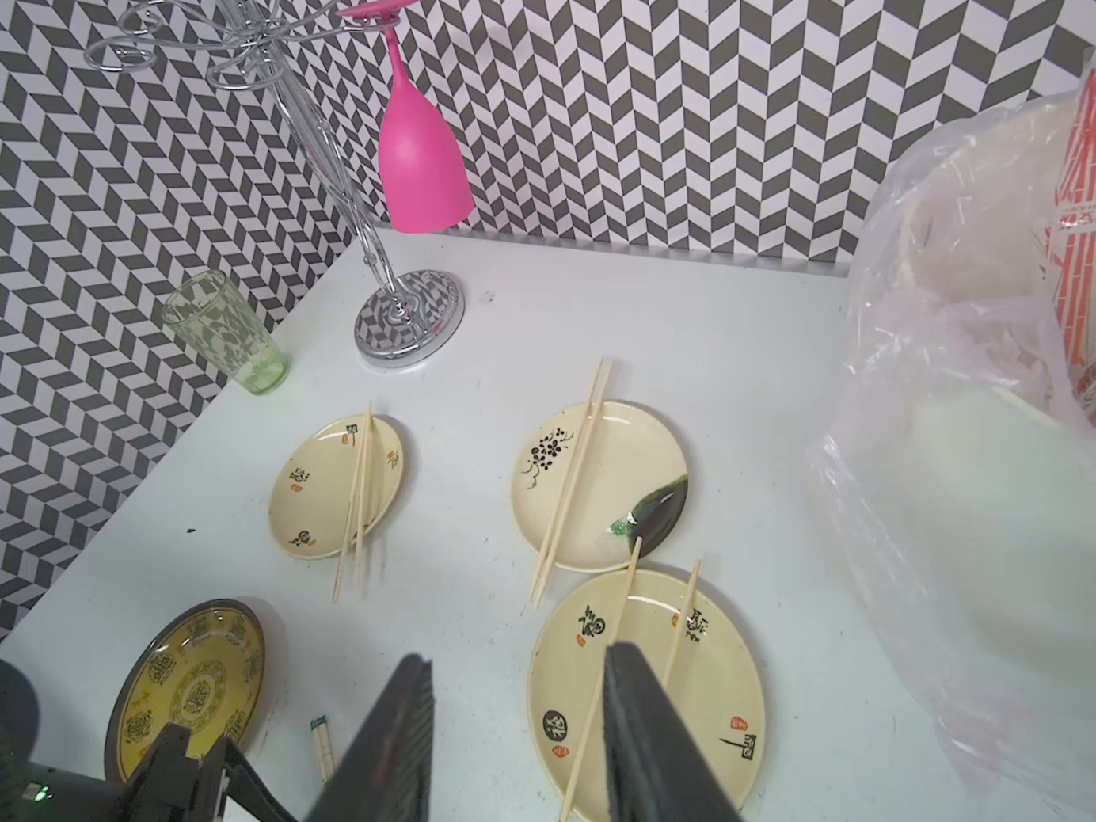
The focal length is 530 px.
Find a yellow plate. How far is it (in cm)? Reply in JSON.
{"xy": [194, 680], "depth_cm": 46.6}
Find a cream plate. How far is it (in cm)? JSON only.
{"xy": [717, 683], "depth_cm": 35.0}
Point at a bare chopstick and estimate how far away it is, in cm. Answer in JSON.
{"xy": [590, 730], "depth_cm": 7.1}
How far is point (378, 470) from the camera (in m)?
0.547
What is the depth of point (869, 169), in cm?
44.6
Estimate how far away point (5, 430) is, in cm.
60.3
